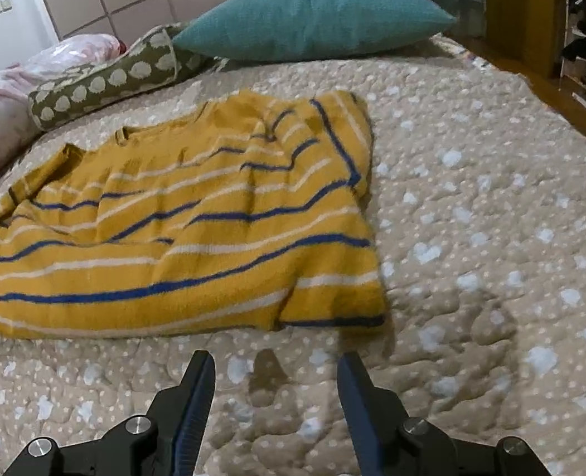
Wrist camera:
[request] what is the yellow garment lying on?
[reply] it's lying on a quilted bedspread.
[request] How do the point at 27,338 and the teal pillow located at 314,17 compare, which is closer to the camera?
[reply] point at 27,338
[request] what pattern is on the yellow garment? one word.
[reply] stripes
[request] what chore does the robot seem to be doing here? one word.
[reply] folding
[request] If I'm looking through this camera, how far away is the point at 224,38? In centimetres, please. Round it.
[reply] 46
